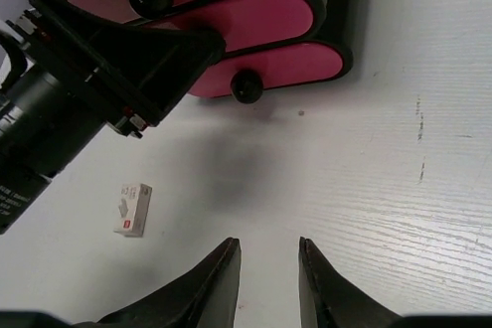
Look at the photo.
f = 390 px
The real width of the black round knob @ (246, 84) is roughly three centimetres.
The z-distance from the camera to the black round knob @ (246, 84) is thirty-five centimetres.
